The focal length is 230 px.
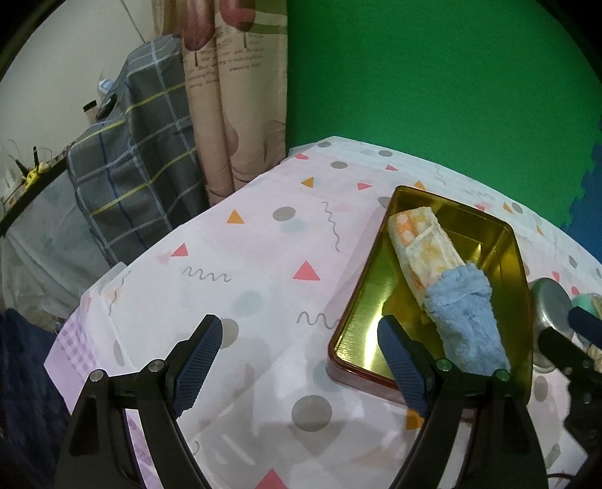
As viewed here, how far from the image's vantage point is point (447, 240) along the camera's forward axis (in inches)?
8.79

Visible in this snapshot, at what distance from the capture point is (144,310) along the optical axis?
0.22 m

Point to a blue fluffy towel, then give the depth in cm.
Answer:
(467, 312), 15.0 cm

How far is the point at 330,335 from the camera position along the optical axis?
0.20m

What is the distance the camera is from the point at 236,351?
0.622 ft

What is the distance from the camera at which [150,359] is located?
0.587ft

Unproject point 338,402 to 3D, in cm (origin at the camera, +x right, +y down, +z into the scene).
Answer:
(3.0, 11.6, 15.6)

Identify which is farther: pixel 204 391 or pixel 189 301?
pixel 189 301

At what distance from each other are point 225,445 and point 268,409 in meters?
0.05

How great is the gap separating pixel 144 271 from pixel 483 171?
62.8 centimetres

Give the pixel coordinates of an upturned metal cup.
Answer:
(551,301)

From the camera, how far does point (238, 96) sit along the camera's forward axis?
0.34 metres

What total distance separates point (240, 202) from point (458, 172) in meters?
0.45

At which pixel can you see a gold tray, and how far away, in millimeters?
(485, 241), 246 millimeters

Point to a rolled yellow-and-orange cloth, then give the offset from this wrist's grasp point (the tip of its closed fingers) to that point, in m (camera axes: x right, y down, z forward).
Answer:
(421, 241), offset (0.120, -0.049, 0.075)

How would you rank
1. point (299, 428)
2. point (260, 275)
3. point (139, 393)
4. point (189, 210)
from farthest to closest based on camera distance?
point (189, 210) > point (260, 275) > point (299, 428) > point (139, 393)

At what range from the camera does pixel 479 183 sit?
36.1cm

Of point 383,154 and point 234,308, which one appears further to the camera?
point 383,154

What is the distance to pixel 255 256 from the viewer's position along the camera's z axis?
0.874 feet

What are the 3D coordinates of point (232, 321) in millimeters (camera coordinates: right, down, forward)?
(-65, 63, 210)

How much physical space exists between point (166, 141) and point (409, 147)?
25.55 inches
